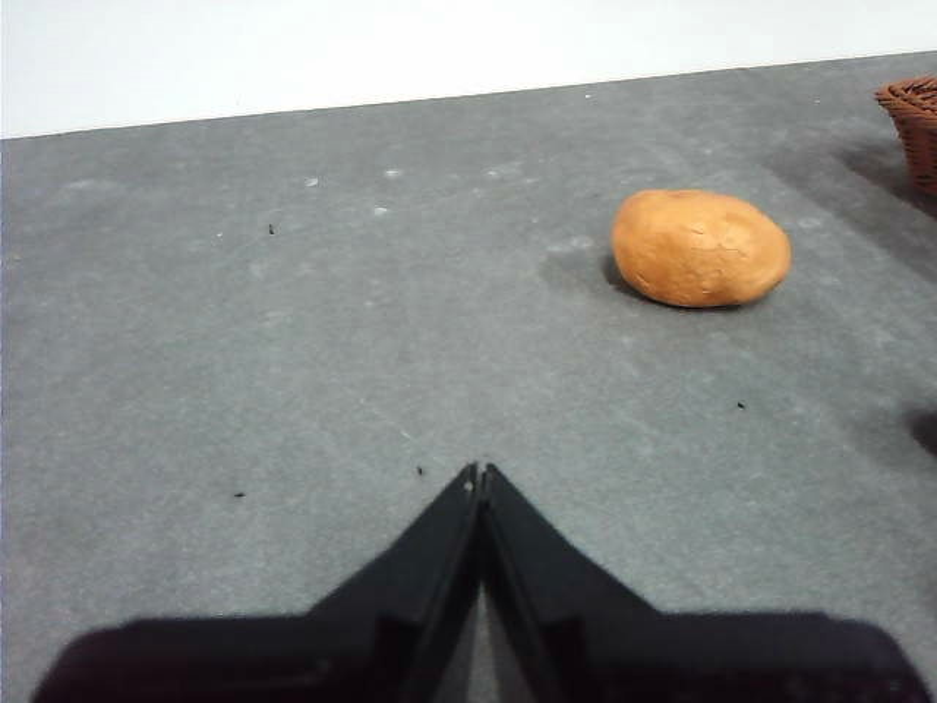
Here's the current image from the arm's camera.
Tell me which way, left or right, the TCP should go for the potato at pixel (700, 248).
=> right
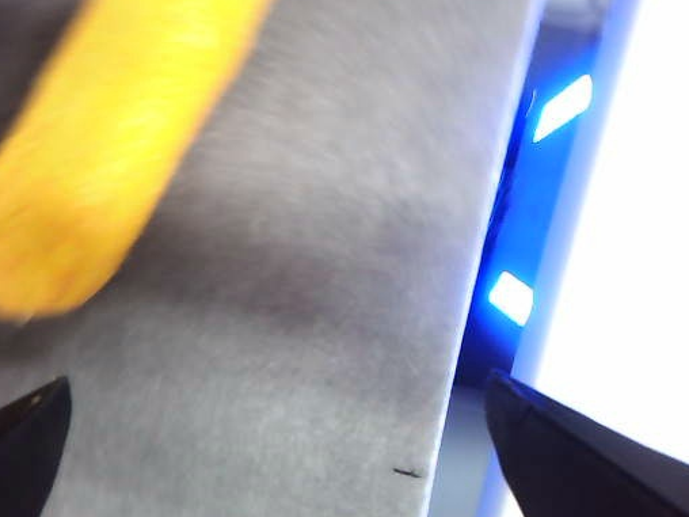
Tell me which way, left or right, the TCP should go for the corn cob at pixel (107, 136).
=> left
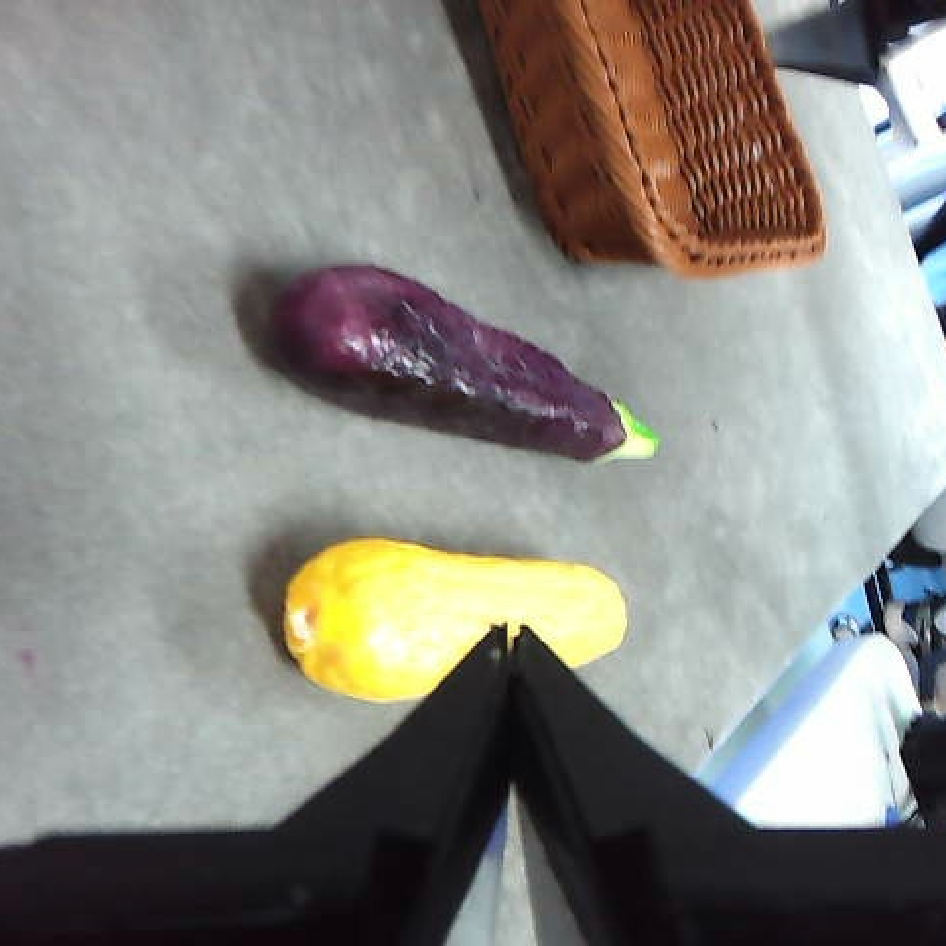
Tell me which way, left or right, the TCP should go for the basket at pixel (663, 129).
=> right
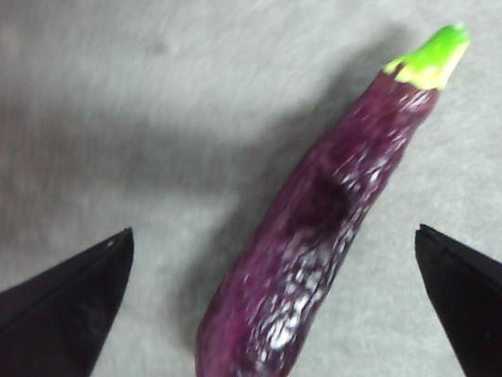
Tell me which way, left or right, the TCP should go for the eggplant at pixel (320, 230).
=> right
